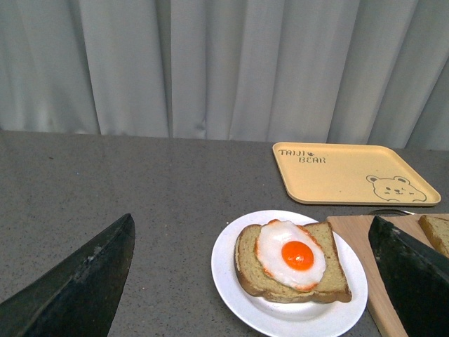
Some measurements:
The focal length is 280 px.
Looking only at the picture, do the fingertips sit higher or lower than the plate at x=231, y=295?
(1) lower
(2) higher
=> (2)
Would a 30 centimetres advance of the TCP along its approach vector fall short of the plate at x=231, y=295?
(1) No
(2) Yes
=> (1)
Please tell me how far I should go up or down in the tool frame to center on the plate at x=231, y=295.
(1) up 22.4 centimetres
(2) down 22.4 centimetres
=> (2)
